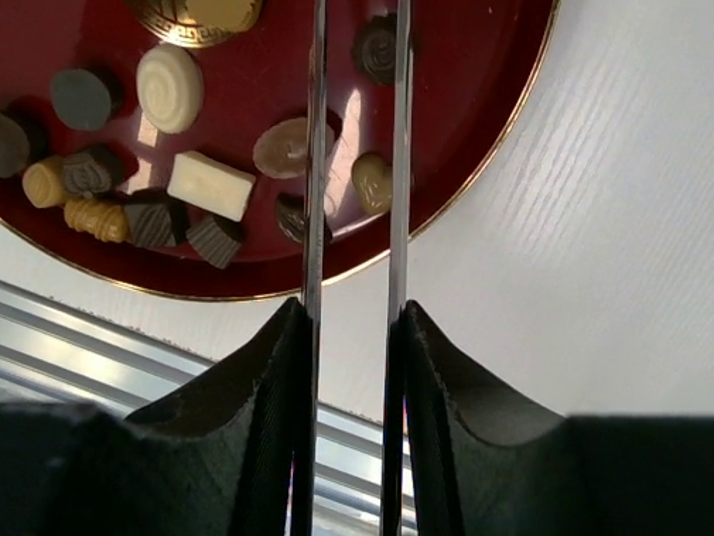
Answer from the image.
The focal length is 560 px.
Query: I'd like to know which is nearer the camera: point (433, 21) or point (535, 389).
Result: Point (433, 21)
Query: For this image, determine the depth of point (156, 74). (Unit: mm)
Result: Approximately 235 millimetres
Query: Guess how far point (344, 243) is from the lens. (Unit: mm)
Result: Approximately 266 millimetres
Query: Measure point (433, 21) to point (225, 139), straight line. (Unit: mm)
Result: Approximately 108 millimetres
